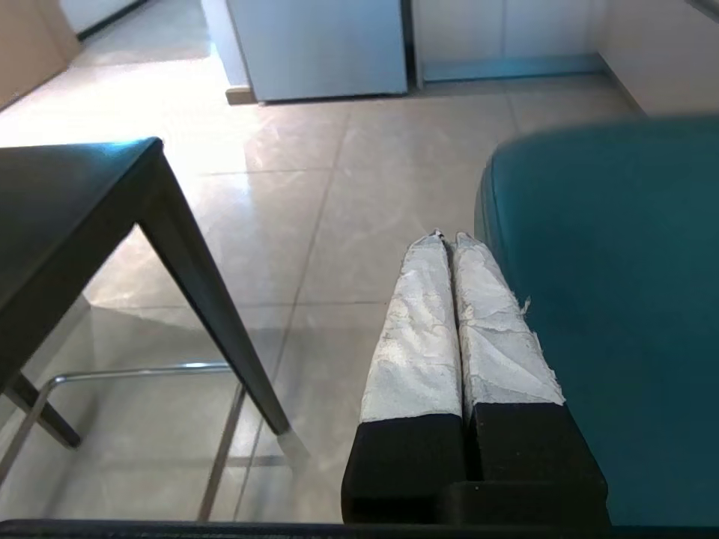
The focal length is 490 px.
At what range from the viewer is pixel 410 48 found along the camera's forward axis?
1894 millimetres

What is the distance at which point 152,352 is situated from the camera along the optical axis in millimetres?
1079

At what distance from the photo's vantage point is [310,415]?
0.910m

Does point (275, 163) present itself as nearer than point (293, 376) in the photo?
No

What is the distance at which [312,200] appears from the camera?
1.466 metres

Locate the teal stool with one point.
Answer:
(672, 315)

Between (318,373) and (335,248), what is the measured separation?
39.9 cm

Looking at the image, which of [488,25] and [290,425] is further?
[488,25]

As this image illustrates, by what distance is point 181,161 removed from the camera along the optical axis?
175.9 centimetres

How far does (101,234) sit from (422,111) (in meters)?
1.543

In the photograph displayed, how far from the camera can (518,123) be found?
1.643m

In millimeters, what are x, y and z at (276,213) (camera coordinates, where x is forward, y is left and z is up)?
(1438, 238, 162)

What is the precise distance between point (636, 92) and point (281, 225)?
1.185 meters

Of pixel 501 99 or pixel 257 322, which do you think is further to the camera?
pixel 501 99

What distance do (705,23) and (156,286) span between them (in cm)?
145.7

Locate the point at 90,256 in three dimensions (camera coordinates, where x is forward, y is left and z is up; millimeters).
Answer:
(432, 229, 11)

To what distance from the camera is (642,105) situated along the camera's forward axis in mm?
1424

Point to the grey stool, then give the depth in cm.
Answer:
(13, 225), 42.1 cm

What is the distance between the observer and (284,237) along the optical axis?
1.345 m
